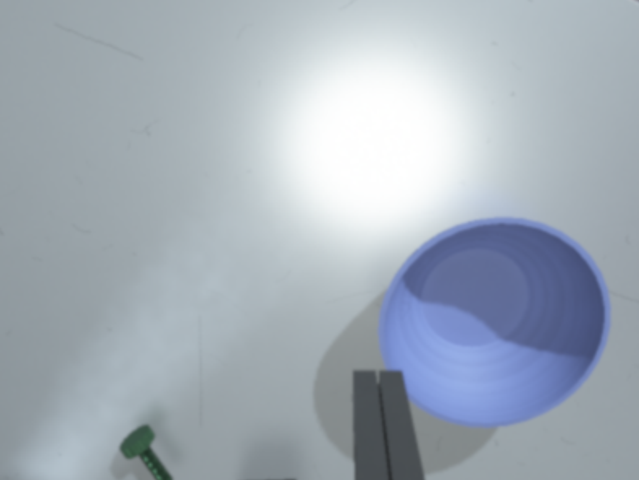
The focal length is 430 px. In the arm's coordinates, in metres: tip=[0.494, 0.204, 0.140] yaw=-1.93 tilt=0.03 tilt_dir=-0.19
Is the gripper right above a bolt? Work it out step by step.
Bolt: at (143, 448)
Where the gripper would land: (362, 253)
Gap right in the picture ≈ -0.132 m
Gap up in the picture ≈ -0.119 m
Picture right, in the arm's axes = (cos(yaw), sin(yaw)) = (cos(-1.93), sin(-1.93)) = (-0.352, -0.936)
Picture up, in the arm's axes = (-sin(yaw), cos(yaw)) = (0.936, -0.352)
Move = gap right * picture right + gap up * picture up = -0.132 * (-0.352, -0.936) + (-0.119) * (0.936, -0.352) = (-0.065, 0.165) m
Goal = tip + move = (0.494, 0.204) + (-0.065, 0.165) = (0.429, 0.369) m
Length of the move = sqrt((-0.065)^2 + 0.165^2) = 0.177 m
Lined up (within 0.02 m)? 0.177 >= 0.02, so no
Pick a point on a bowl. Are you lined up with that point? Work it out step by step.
Bowl: at (495, 321)
Where the gripper would land: (362, 253)
Gap right in the picture ≈ 0.078 m
Gap up in the picture ≈ -0.040 m
Picture right, in the arm's axes = (cos(yaw), sin(yaw)) = (cos(-1.93), sin(-1.93)) = (-0.352, -0.936)
Picture up, in the arm's axes = (-sin(yaw), cos(yaw)) = (0.936, -0.352)
Move = gap right * picture right + gap up * picture up = 0.078 * (-0.352, -0.936) + (-0.040) * (0.936, -0.352) = (-0.065, -0.059) m
Goal = tip + move = (0.494, 0.204) + (-0.065, -0.059) = (0.429, 0.145) m
Length of the move = sqrt((-0.065)^2 + (-0.059)^2) = 0.088 m
Lined up (within 0.02 m)? 0.088 >= 0.02, so no
